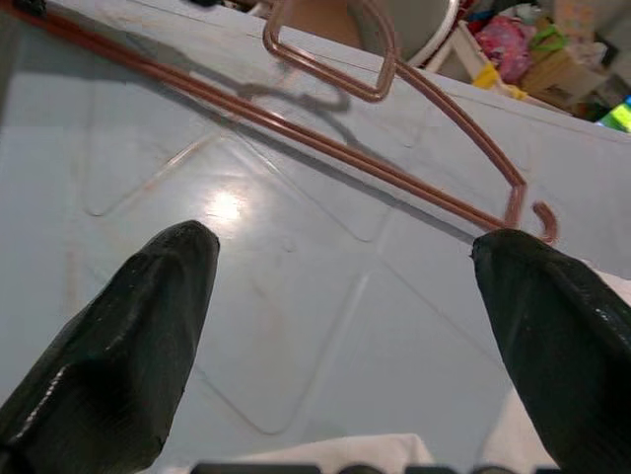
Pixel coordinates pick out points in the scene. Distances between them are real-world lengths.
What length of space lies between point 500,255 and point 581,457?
3.9cm

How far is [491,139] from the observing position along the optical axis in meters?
0.35

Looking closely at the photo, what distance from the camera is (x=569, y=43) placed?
1.04 metres

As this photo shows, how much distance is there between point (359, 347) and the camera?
174mm

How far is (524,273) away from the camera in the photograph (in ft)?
0.26

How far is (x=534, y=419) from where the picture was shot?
0.256 feet

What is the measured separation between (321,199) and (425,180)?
9.0 cm

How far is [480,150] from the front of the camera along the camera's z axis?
1.080ft

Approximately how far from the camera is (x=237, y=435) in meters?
0.13

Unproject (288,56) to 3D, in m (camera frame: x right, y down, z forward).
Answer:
(-0.019, -0.122, 0.273)

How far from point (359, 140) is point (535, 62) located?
107.8 cm

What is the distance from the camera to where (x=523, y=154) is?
364 mm

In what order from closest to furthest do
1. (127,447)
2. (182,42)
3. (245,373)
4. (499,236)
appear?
(127,447)
(499,236)
(245,373)
(182,42)

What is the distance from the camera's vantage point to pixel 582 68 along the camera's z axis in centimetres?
104.8

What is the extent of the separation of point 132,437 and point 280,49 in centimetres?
26.2

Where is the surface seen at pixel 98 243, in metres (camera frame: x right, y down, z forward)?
(-0.082, 0.003, 0.150)

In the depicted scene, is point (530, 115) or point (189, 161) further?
point (530, 115)

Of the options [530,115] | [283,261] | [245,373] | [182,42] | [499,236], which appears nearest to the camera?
[499,236]

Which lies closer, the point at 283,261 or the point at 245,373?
the point at 245,373

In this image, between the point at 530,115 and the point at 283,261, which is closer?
the point at 283,261

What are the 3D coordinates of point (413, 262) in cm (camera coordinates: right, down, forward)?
(5.3, 1.5, 22.0)

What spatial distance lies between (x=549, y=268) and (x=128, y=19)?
0.24 metres

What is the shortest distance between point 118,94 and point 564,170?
39.1cm
